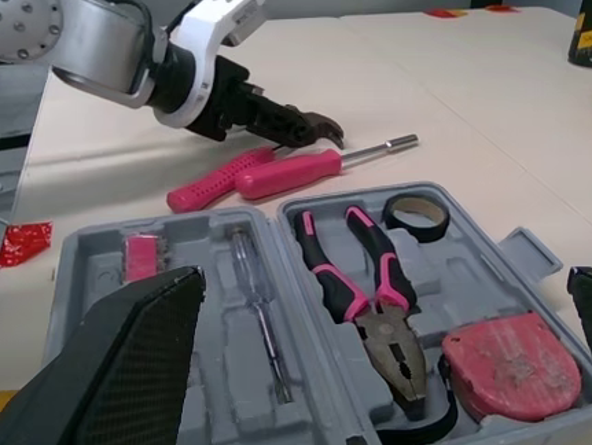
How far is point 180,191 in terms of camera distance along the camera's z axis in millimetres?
387

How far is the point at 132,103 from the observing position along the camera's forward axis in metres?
0.387

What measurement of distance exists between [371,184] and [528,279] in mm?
152

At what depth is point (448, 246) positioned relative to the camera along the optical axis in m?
0.331

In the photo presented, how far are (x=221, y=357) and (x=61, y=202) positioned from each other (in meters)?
0.207

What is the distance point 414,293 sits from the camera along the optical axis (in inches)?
11.32

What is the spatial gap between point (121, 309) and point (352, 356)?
189 millimetres

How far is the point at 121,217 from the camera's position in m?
0.379

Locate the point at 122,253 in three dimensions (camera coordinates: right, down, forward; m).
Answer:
(-0.102, 0.018, 0.326)

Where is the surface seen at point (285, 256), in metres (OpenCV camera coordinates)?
(-0.006, 0.019, 0.314)

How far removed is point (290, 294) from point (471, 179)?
8.25 inches

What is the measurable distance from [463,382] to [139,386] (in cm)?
19.8

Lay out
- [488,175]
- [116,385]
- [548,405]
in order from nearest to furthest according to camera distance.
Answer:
[116,385] < [548,405] < [488,175]

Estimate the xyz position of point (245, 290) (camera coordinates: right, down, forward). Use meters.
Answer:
(-0.028, 0.038, 0.300)

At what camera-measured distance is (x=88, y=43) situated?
1.145ft

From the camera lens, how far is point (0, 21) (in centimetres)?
32.4

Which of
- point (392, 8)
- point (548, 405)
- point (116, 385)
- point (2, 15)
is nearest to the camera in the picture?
point (116, 385)

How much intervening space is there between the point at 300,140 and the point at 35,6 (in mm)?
208

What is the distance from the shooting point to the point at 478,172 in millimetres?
428

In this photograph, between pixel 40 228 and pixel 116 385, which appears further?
pixel 40 228

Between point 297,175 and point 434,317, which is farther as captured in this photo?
point 297,175

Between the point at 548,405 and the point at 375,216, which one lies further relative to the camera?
the point at 375,216

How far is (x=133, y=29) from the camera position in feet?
1.173
